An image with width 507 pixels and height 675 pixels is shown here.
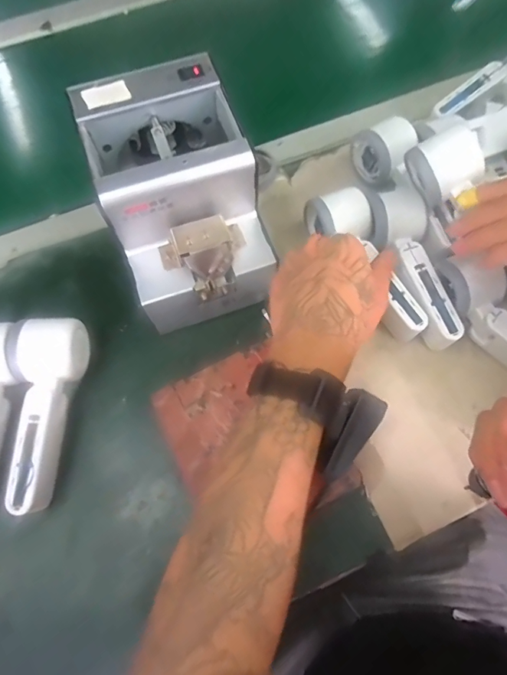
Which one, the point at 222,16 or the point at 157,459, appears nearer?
the point at 157,459

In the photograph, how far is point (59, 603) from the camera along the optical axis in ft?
1.19

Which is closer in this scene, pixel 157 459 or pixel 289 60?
pixel 157 459

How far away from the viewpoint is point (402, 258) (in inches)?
16.12

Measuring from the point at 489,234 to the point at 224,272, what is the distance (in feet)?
0.69

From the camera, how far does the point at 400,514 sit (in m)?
0.37

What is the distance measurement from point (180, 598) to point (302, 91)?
194.4cm

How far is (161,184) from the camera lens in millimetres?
326

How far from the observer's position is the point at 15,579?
1.191ft

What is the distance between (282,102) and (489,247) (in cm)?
174.0

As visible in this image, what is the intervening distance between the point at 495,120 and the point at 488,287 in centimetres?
16.5

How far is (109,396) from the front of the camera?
1.322 feet

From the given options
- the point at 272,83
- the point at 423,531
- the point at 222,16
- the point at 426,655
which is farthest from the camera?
the point at 272,83

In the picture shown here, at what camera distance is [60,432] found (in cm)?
37.9

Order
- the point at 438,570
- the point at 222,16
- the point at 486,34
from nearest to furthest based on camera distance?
the point at 438,570, the point at 486,34, the point at 222,16

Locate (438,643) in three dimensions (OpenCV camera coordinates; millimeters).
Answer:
(175, 290, 409)

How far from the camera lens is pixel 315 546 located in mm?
367

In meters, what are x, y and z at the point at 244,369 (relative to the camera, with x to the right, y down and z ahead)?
(-0.008, 0.028, 0.377)

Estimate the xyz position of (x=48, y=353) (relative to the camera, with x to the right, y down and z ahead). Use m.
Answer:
(-0.179, 0.014, 0.377)

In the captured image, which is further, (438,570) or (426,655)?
(438,570)

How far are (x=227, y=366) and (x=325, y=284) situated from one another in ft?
0.38

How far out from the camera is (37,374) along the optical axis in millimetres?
376

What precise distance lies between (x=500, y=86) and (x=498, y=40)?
0.51 m
